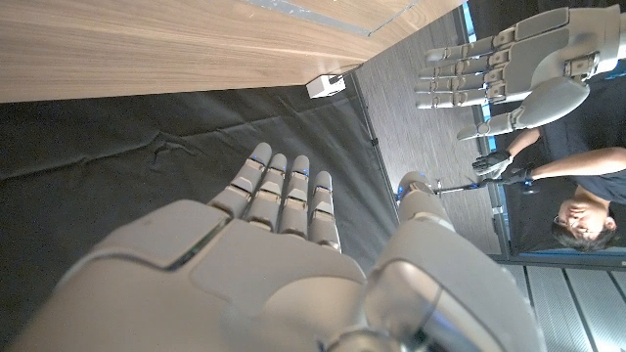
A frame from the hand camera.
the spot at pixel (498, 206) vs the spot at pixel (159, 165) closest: spot at pixel (159, 165)
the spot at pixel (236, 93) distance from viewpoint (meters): 0.57
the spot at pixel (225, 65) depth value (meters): 0.39
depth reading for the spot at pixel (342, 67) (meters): 0.70
